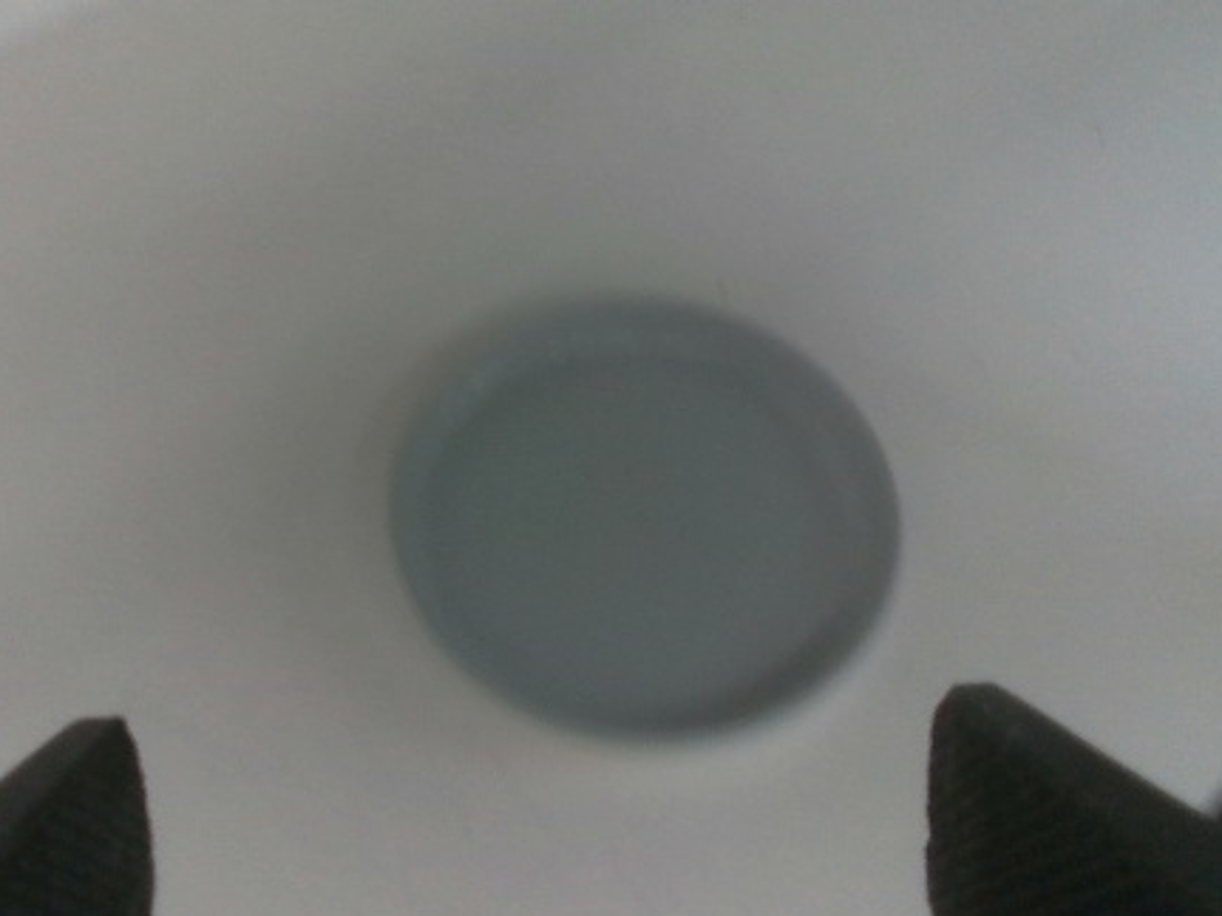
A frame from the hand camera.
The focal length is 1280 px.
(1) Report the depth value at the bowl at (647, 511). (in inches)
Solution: The bowl at (647, 511) sits about 18.5 inches away.
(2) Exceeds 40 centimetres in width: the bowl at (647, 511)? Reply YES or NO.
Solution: NO
